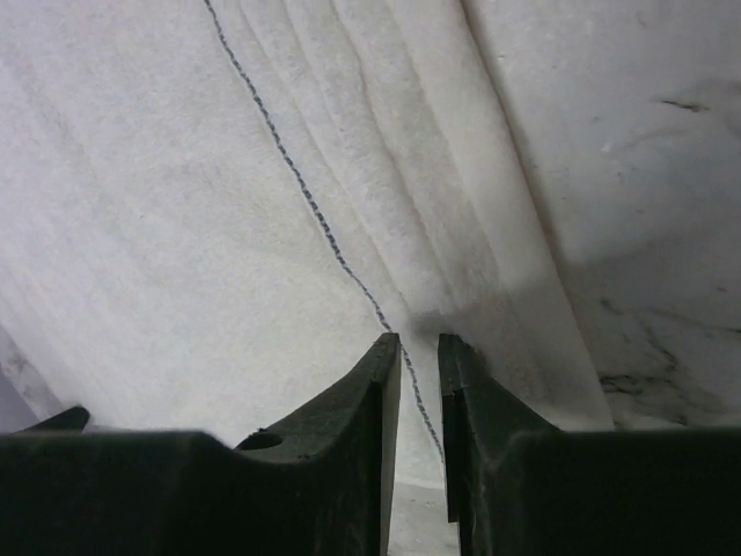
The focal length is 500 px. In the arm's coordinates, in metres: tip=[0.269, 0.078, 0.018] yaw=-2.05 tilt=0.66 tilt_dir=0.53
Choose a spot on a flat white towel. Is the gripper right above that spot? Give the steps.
Flat white towel: pixel (182, 209)
Spot straight below the gripper: (433, 332)
Offset right in the image ≈ -0.120 m
Offset up in the image ≈ 0.014 m
Image right, in the arm's axes = (cos(yaw), sin(yaw)) = (cos(-2.05), sin(-2.05)) = (-0.461, -0.887)
Image up, in the arm's axes = (-sin(yaw), cos(yaw)) = (0.887, -0.461)
Move = offset right × image right + offset up × image up = -0.120 × (-0.461, -0.887) + 0.014 × (0.887, -0.461) = (0.068, 0.100) m
New position = tip + move = (0.269, 0.078) + (0.068, 0.100) = (0.337, 0.178) m
Distance to move = √(0.068² + 0.100²) = 0.121 m
Lined up (within 0.02 m)? 0.121 ≥ 0.02, so no
